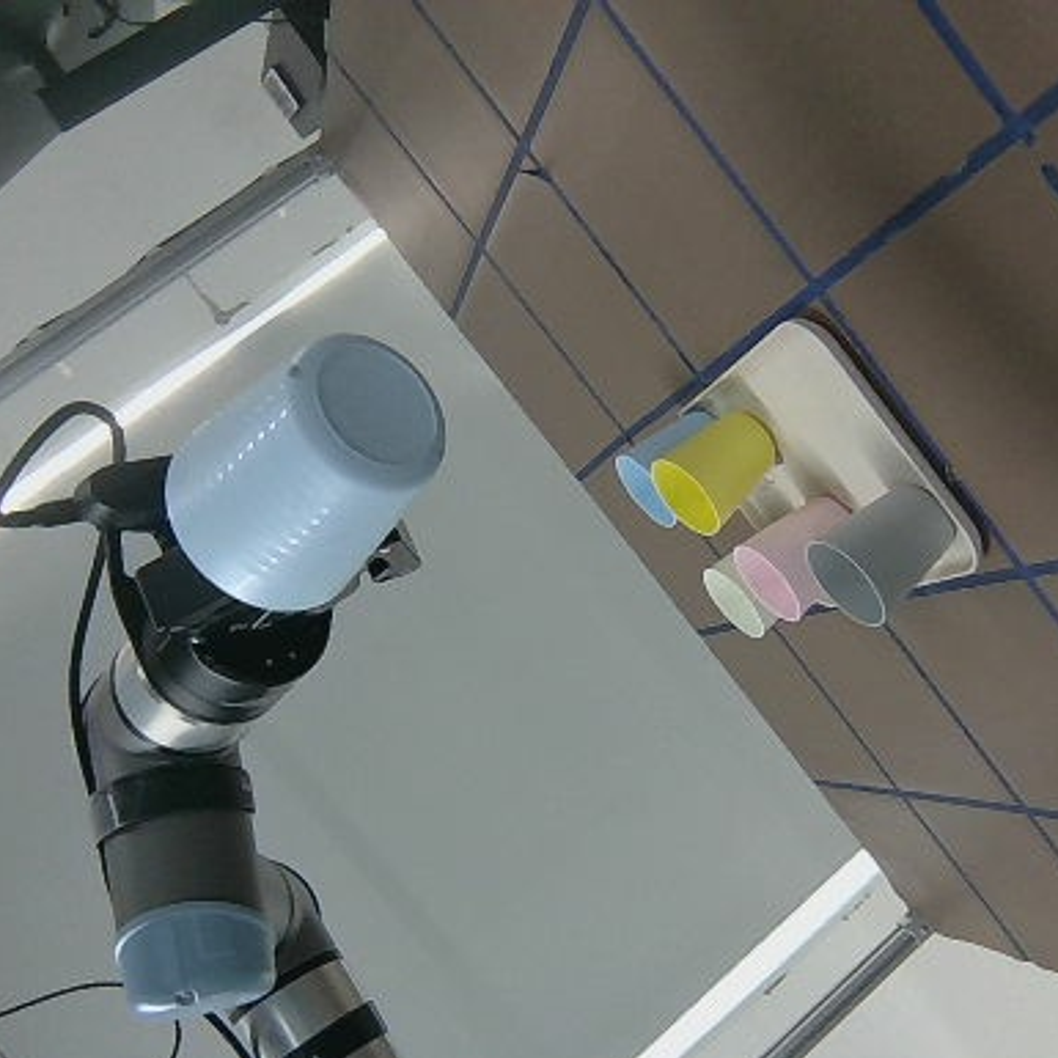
> length the cup @ (891, 542) please
Use millimetres. Just the number.
105
> Please work out how wide the cup @ (891, 542) is. Use millimetres. Just the number.
62
